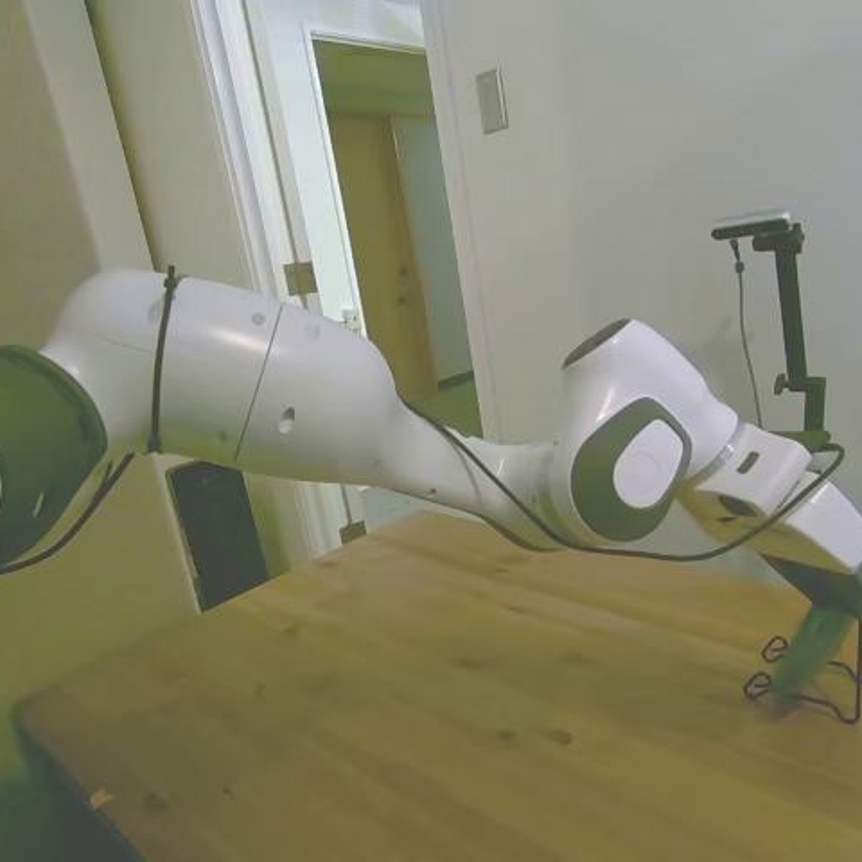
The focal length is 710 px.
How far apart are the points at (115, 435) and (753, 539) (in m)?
0.494
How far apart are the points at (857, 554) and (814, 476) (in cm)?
6.4
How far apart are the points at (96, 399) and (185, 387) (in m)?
0.044
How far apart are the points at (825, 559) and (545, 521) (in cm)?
21.6
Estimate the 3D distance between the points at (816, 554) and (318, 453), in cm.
37.8
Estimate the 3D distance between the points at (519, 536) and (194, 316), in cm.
31.3
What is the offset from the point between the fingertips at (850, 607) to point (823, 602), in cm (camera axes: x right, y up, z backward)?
-1.8, 0.1, -1.5
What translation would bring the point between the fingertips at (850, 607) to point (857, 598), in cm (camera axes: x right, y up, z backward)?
-1.1, 1.7, 3.6
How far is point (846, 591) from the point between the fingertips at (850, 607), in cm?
5.5
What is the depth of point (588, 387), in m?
0.533
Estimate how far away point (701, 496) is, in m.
0.564
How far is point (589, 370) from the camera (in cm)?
53.6
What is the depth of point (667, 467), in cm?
51.1
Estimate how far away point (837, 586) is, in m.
0.595
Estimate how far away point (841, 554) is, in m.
0.520
